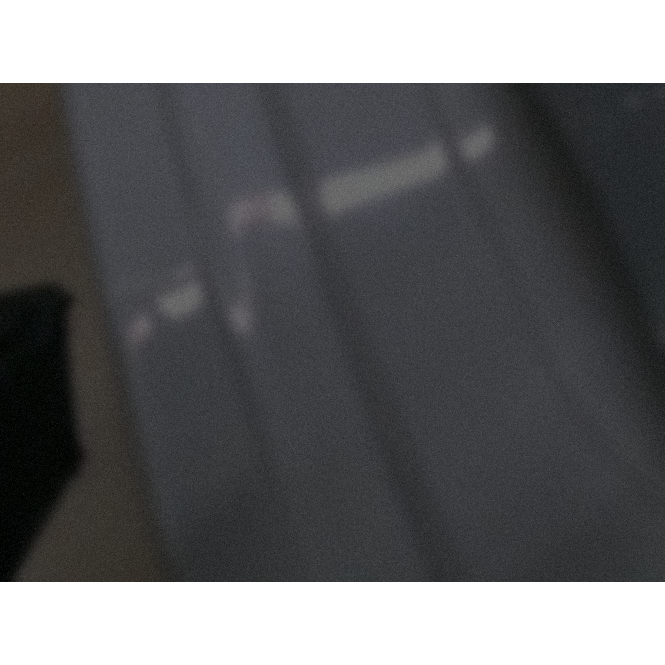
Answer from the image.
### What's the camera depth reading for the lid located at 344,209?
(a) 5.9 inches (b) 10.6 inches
(a) 5.9 inches

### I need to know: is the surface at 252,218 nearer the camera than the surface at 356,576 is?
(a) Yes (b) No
(b) No

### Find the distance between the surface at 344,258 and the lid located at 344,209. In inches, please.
0.4 inches

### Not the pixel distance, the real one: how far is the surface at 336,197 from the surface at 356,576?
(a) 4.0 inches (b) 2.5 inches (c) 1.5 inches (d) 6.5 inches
(b) 2.5 inches

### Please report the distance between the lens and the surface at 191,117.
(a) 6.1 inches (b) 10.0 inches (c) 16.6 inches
(a) 6.1 inches

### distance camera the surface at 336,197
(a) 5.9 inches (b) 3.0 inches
(a) 5.9 inches

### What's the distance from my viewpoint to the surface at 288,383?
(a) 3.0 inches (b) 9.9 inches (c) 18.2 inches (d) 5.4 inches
(d) 5.4 inches

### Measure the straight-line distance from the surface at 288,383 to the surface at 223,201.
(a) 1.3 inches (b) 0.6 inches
(a) 1.3 inches

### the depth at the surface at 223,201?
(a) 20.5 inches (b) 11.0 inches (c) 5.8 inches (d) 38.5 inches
(c) 5.8 inches

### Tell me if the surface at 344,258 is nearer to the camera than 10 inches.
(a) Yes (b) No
(a) Yes

